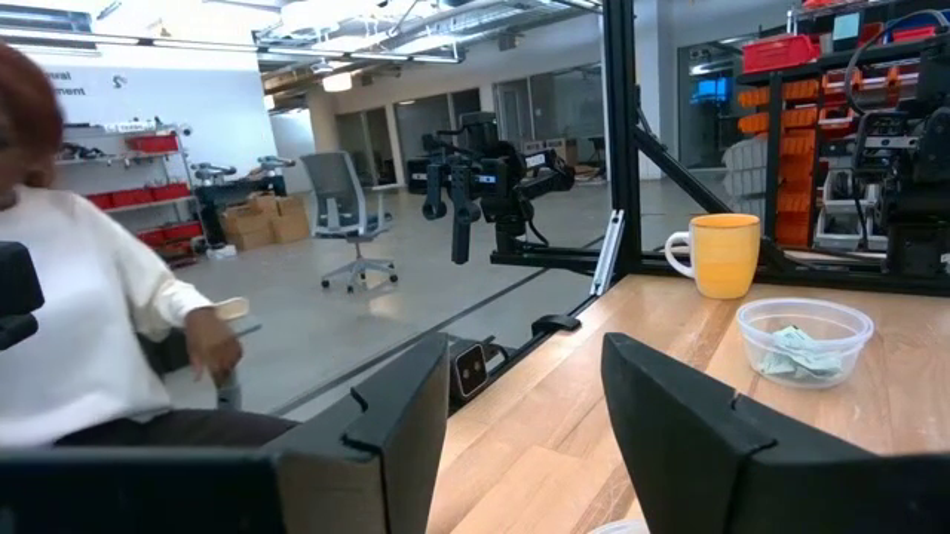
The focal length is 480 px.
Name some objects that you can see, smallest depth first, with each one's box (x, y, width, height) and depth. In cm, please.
1. light green cloth: [757, 326, 88, 57], 41.8 cm
2. clear plastic bowl: [736, 298, 138, 91], 43.8 cm
3. yellow mug: [665, 214, 95, 86], 61.3 cm
4. red storage bin: [744, 36, 77, 38], 204.4 cm
5. gray office chair: [301, 151, 97, 143], 341.8 cm
6. red storage bin: [111, 190, 29, 18], 460.2 cm
7. red storage bin: [151, 184, 39, 18], 478.2 cm
8. red storage bin: [126, 134, 54, 20], 478.7 cm
9. red storage bin: [163, 222, 40, 18], 487.9 cm
10. cardboard box: [221, 206, 49, 28], 502.6 cm
11. cardboard box: [248, 193, 30, 22], 508.0 cm
12. cardboard box: [226, 227, 49, 24], 512.7 cm
13. cardboard box: [278, 197, 28, 20], 515.7 cm
14. cardboard box: [270, 211, 40, 32], 519.6 cm

